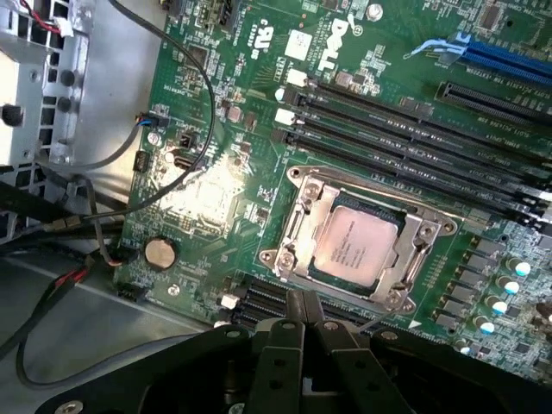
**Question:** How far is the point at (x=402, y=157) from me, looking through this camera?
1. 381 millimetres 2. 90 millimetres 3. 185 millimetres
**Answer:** 3.

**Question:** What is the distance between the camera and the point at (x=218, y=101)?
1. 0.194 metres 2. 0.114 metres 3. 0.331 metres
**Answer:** 1.

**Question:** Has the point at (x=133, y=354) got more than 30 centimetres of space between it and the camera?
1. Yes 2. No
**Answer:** 2.

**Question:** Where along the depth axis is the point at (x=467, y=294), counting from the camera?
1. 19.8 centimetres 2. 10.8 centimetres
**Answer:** 1.

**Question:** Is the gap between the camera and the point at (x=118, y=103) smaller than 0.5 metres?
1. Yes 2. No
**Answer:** 1.

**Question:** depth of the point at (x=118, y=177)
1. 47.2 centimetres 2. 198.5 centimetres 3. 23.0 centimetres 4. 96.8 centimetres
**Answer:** 3.

